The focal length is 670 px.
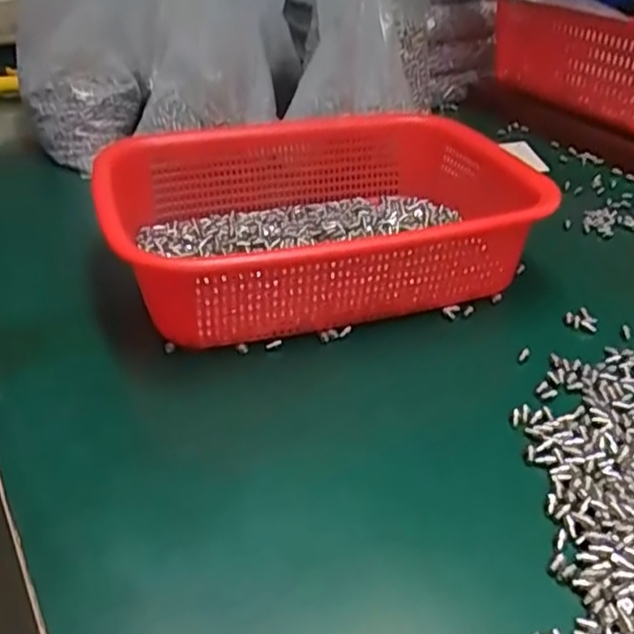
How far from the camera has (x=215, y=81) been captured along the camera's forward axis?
0.597m

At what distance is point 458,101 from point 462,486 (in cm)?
49.1

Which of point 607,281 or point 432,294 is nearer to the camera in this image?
point 432,294

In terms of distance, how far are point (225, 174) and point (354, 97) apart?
0.125 metres

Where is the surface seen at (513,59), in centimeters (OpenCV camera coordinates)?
(21.6, -28.3, 73.8)

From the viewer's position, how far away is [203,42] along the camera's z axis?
0.570m

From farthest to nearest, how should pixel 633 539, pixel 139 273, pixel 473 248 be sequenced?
pixel 473 248 → pixel 139 273 → pixel 633 539

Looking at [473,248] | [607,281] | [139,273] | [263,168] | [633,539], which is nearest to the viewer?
[633,539]

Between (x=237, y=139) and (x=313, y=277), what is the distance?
18.6 centimetres

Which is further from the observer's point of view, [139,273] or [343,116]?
[343,116]

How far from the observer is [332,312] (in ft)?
1.347

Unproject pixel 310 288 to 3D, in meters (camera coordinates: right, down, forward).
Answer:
(-0.004, -0.017, 0.391)

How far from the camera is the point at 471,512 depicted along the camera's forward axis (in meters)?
0.506

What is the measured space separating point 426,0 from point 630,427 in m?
0.500

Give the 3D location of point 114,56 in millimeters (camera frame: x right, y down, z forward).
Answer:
(-185, -238, 612)

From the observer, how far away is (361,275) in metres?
0.396

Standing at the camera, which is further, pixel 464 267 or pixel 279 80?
pixel 279 80

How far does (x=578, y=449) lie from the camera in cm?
33.6

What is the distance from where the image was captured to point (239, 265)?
1.164 feet

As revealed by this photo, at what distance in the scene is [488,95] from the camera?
2.561 feet

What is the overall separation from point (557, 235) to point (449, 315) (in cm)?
15.9

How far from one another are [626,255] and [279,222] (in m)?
0.272

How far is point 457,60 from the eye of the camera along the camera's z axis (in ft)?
2.583
